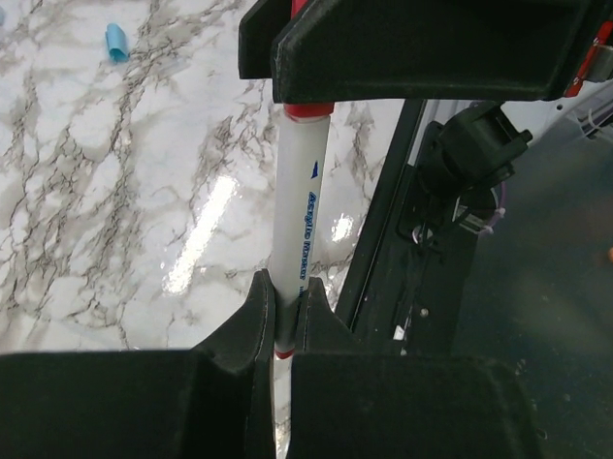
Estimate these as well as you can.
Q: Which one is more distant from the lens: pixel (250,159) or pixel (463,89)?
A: Pixel (250,159).
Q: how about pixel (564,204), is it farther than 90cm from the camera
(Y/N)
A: N.
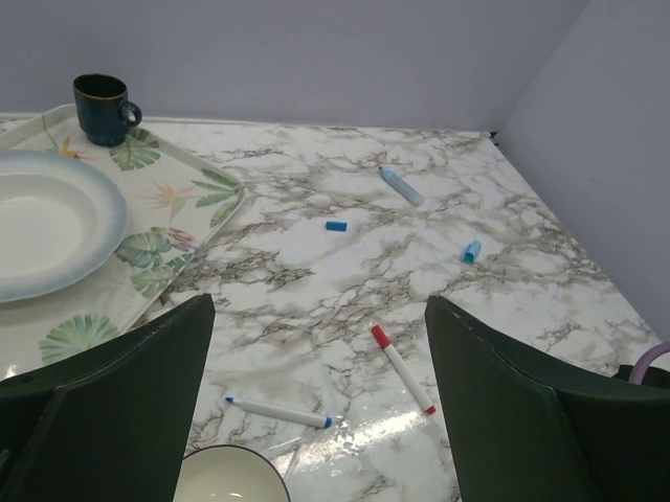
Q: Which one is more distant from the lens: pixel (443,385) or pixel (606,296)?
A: Pixel (606,296).
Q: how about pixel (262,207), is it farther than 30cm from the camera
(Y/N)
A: Y.
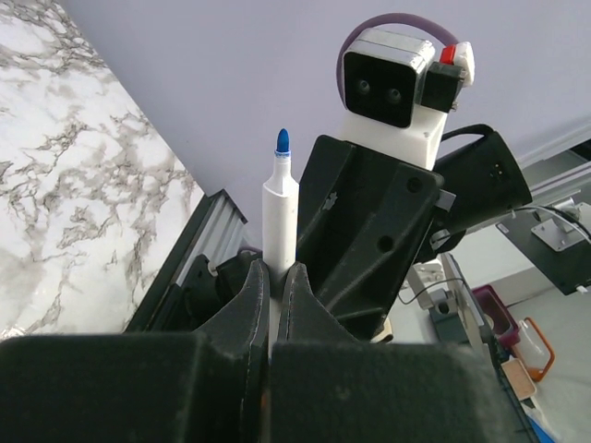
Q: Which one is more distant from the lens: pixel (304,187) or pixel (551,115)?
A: Pixel (551,115).
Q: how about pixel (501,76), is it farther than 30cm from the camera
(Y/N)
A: Y.
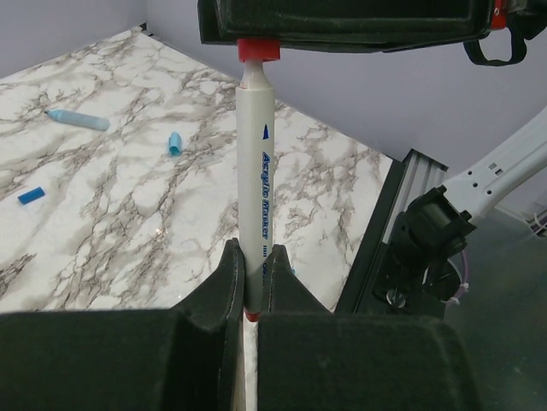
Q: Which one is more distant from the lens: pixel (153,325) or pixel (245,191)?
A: Pixel (245,191).
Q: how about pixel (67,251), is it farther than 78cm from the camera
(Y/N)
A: N.
